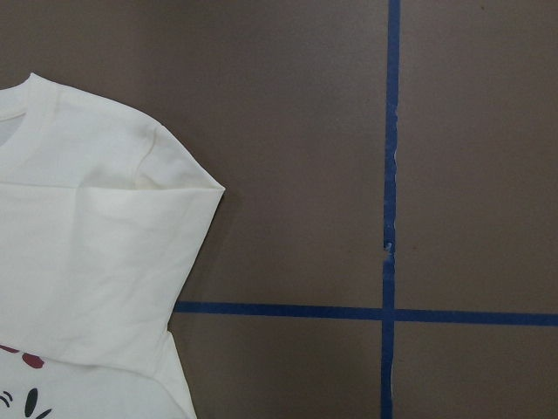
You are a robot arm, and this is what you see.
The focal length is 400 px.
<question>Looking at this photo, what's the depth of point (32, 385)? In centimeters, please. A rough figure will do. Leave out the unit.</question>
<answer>36</answer>
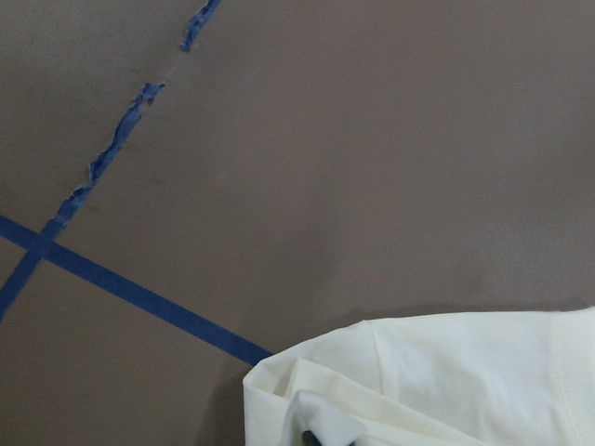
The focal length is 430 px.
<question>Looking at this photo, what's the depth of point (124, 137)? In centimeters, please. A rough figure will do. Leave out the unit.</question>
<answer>25</answer>
